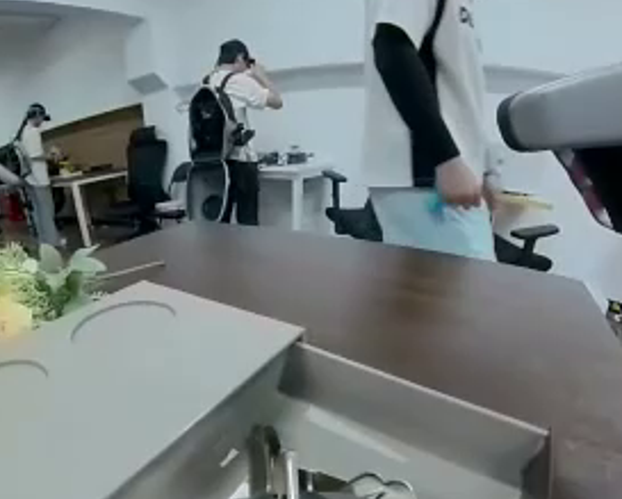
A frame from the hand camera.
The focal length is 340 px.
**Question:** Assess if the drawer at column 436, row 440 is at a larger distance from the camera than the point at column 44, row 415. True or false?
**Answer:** True

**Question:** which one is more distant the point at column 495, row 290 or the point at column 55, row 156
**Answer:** point at column 55, row 156

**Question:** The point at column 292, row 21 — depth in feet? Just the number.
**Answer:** 7.7

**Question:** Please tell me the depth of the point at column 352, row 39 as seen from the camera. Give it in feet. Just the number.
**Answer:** 7.4

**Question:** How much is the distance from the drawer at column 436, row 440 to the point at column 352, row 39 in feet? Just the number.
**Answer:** 8.5

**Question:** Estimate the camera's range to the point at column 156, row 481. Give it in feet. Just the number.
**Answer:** 0.4

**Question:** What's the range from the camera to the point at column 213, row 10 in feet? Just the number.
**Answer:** 8.2

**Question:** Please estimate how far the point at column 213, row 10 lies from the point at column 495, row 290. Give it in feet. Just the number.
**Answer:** 9.9

